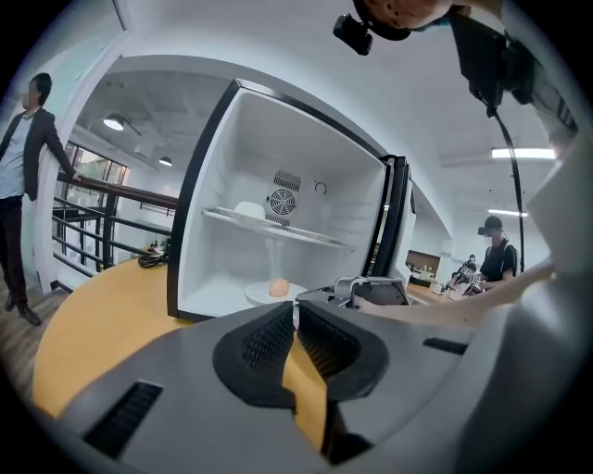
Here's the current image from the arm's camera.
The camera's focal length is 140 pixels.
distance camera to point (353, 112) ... 106 cm
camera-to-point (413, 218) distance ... 49 cm
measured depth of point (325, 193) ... 48 cm
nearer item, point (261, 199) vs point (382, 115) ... Point (261, 199)
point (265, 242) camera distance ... 43 cm
